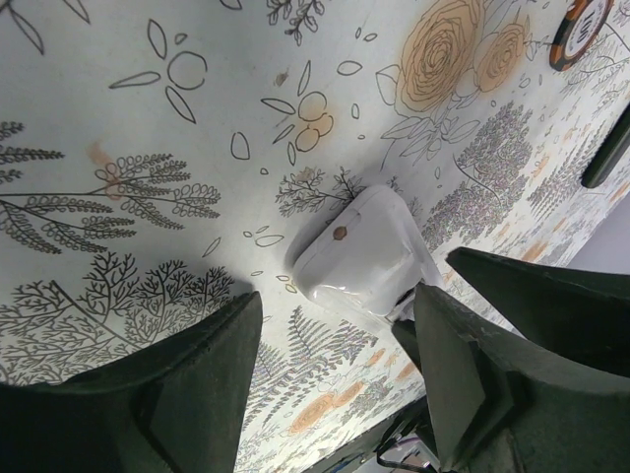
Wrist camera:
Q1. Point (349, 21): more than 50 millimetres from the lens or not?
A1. Yes.

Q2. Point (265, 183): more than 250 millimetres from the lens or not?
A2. No.

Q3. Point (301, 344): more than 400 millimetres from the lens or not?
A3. No.

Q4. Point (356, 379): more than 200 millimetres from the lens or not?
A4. Yes.

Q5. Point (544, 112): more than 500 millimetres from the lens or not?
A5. No.

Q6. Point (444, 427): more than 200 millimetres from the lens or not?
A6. No.

